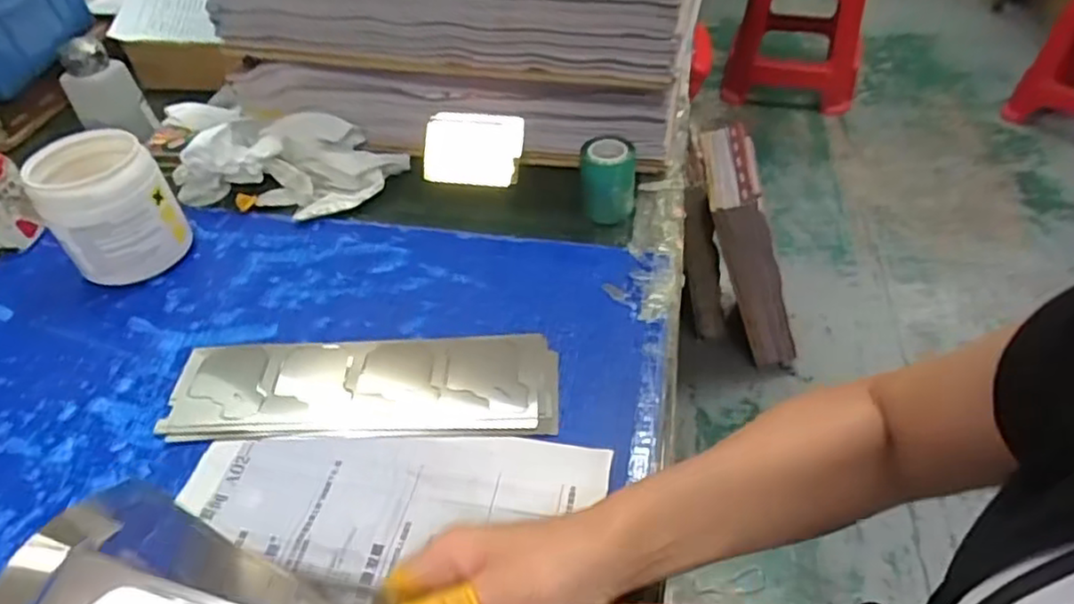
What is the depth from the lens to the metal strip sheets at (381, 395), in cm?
49.4
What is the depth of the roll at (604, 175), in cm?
61.0
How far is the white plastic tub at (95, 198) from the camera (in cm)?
58.3
